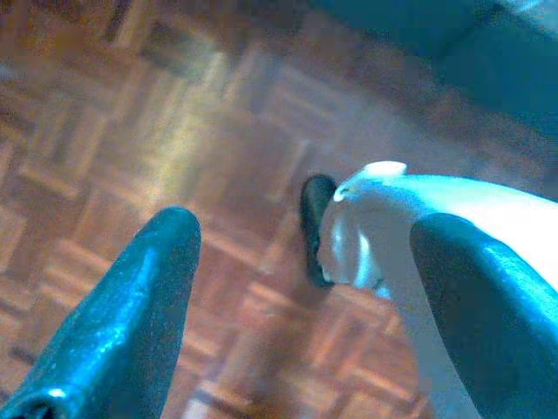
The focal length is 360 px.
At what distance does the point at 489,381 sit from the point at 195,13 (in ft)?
2.251

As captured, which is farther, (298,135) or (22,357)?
(22,357)

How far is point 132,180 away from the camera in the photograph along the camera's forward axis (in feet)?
2.108

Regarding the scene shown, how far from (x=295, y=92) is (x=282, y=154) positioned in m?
0.112

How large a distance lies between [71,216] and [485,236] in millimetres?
732

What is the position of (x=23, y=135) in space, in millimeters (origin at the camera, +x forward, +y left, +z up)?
(650, 474, 139)

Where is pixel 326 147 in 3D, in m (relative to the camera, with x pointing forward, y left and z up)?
(0.619, -0.087, 0.110)

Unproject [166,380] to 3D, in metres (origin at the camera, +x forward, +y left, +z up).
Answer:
(0.074, 0.023, -0.036)

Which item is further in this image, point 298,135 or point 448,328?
point 298,135

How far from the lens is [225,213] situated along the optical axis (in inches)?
25.41

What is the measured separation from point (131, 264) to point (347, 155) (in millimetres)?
582

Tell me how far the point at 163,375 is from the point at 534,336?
0.069 m

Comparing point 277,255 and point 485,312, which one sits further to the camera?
point 277,255

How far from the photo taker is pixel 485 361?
69 millimetres

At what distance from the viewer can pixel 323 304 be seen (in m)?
0.658

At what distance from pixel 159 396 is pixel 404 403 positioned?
757 mm

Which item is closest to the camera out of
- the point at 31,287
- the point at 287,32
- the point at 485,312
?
the point at 485,312

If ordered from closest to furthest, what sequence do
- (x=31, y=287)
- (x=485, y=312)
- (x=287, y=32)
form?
(x=485, y=312), (x=287, y=32), (x=31, y=287)

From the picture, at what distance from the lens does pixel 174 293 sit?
7.6cm

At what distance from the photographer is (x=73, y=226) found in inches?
26.26

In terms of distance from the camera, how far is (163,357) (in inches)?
2.76

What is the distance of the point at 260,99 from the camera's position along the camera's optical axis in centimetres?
61.8

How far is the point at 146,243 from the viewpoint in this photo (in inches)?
2.84
